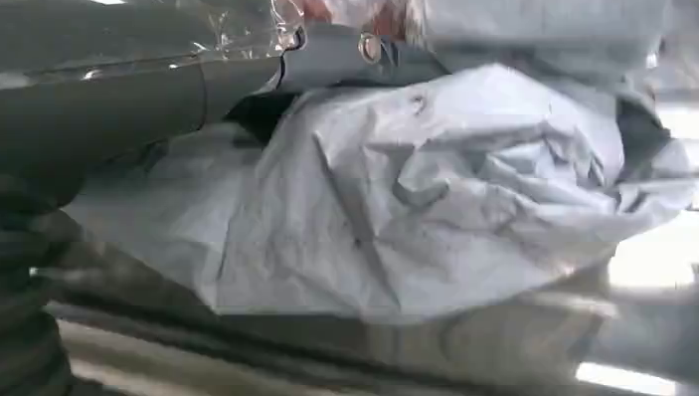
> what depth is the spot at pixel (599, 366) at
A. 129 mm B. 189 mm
A
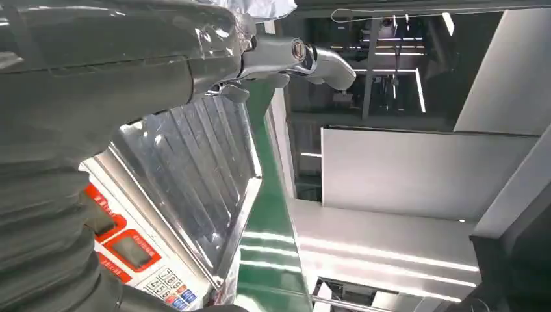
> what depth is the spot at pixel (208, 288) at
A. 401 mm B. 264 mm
A
